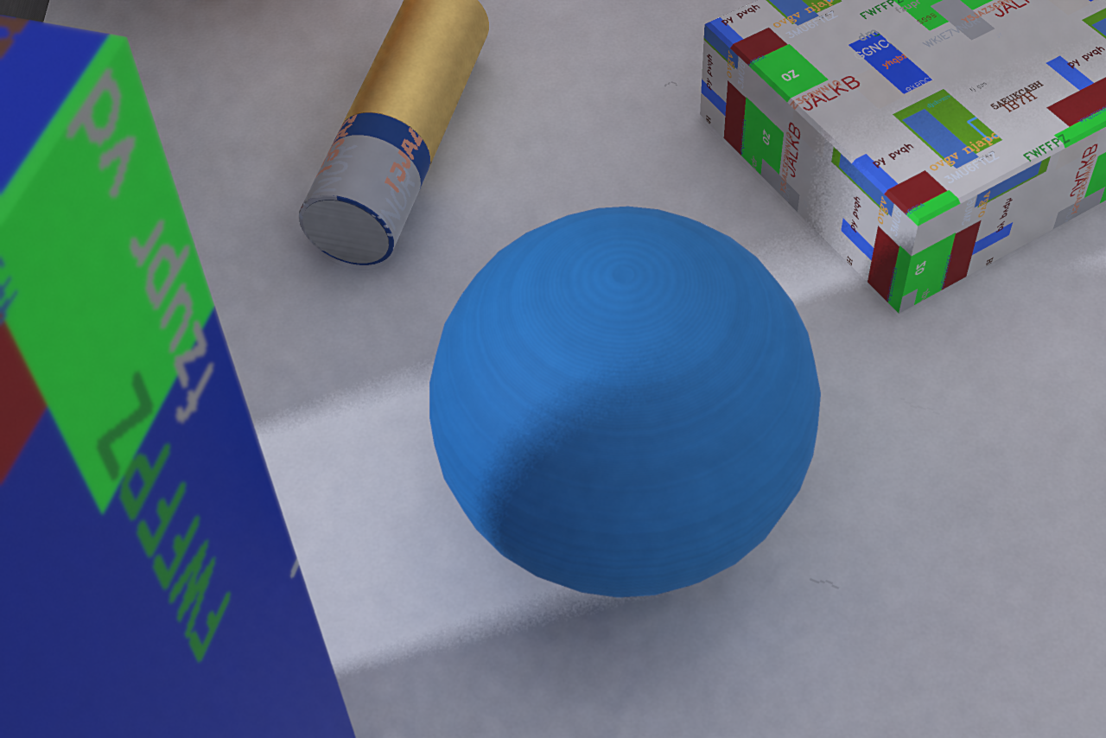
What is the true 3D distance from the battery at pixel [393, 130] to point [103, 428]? 20.9 centimeters.
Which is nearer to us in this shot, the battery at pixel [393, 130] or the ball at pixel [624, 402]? The ball.
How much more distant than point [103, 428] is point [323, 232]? 19.9 centimeters.
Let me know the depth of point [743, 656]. 27.7 centimeters.
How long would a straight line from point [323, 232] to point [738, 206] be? 9.0 centimeters.
